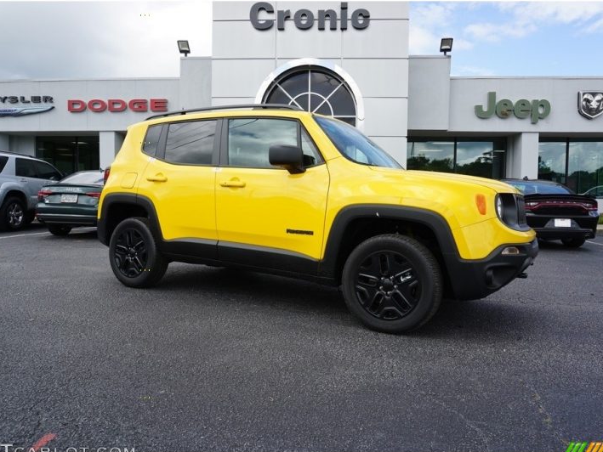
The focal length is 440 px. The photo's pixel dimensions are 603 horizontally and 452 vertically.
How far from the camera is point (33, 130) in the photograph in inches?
785

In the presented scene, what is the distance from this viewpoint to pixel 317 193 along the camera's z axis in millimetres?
3707

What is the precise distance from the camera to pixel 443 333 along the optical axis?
3.55m

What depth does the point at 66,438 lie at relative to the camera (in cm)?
206

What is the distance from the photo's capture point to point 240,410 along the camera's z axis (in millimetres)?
2316

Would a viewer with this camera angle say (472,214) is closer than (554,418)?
No

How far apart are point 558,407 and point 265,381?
5.41 ft

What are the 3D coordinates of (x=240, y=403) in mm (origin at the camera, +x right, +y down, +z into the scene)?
(-333, 972, 2388)

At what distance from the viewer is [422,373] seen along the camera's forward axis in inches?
110

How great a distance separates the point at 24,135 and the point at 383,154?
74.6ft

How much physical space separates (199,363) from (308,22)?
15112mm

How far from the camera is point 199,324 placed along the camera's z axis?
375cm

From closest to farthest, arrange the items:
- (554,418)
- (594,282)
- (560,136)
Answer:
(554,418) < (594,282) < (560,136)

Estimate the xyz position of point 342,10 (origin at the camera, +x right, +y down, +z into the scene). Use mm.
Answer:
(1455, -7659, 15504)

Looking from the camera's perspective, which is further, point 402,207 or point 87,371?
point 402,207

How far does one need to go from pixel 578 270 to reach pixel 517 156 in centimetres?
1315

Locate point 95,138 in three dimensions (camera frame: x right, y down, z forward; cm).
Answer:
(-1030, -441, 2210)

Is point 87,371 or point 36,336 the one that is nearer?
point 87,371

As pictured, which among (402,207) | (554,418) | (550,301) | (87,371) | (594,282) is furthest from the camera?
(594,282)

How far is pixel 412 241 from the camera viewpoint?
11.1ft

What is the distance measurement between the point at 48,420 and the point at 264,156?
267 cm

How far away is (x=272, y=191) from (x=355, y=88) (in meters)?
12.2

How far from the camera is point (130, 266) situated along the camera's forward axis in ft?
16.3
